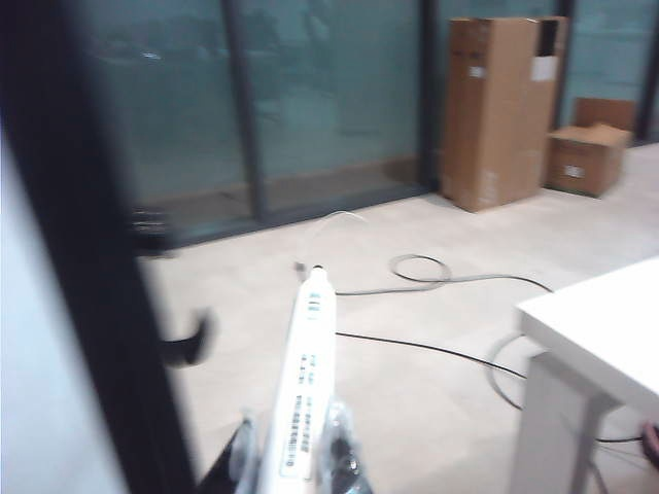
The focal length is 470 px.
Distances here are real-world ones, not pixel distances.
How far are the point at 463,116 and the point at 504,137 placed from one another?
0.23 m

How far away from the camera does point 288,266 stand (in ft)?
6.86

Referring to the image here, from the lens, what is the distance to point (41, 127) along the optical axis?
14.9cm

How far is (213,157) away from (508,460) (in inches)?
67.28

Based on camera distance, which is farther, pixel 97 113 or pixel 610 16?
pixel 610 16

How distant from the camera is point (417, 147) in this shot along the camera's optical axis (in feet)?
8.74

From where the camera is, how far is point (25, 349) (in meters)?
0.19

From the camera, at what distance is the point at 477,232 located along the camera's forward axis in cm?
238.5

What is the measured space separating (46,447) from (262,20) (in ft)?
6.99

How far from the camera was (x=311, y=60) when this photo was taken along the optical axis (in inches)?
86.65

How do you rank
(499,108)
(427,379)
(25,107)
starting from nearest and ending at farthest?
(25,107), (427,379), (499,108)

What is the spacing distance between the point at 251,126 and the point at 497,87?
1.18 meters

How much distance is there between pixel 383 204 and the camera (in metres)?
2.76

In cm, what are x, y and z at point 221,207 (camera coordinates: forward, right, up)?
(228.2, -55.3, 18.6)

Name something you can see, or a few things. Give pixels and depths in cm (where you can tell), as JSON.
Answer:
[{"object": "pen", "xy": [307, 381]}, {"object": "whiteboard", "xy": [31, 413], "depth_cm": 19.6}]

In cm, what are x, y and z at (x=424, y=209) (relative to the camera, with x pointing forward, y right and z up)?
(269.4, 51.5, 20.8)

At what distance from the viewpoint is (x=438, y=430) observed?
121.4cm

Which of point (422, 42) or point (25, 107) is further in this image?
point (422, 42)
